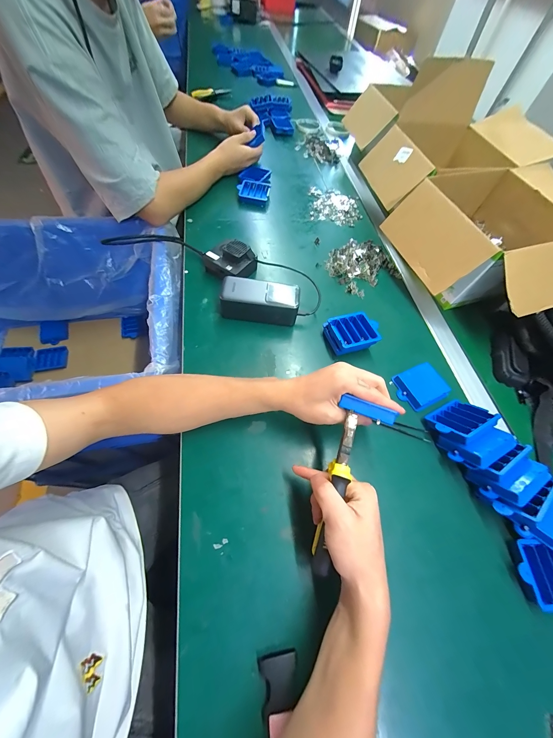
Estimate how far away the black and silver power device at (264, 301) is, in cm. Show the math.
Edges: (219, 296), (298, 306)
Real span ≈ 13.5 cm
Apparent span = √((298 - 219)² + (306 - 296)²) = 80 px
Focal length ≈ 260 px
Depth = focal length × real span / apparent span = 260 × 13.5 / 80 = 43.9 cm
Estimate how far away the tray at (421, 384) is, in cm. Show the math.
Edges: (398, 398), (440, 376)
Real span ≈ 7.5 cm
Apparent span = √((440 - 398)² + (398 - 376)²) = 47 px
Depth = focal length × real span / apparent span = 260 × 7.5 / 47 = 41.5 cm
